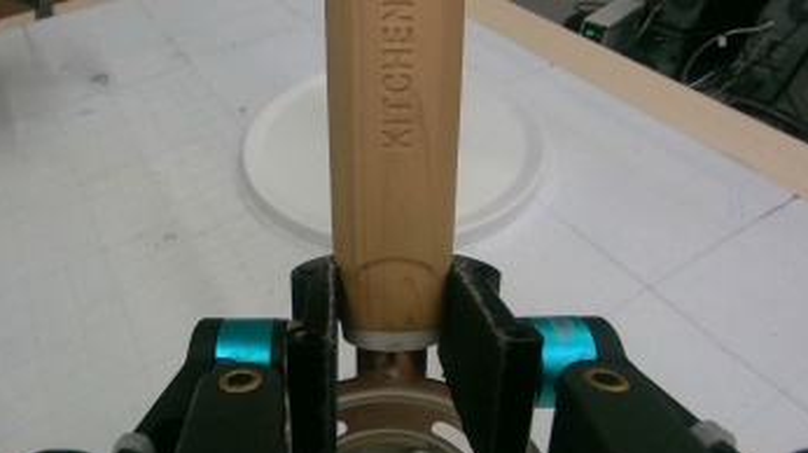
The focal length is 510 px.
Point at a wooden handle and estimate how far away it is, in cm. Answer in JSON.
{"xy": [395, 38], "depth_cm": 8.8}
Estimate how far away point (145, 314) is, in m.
0.283
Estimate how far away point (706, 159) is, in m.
0.332
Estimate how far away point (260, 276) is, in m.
0.295
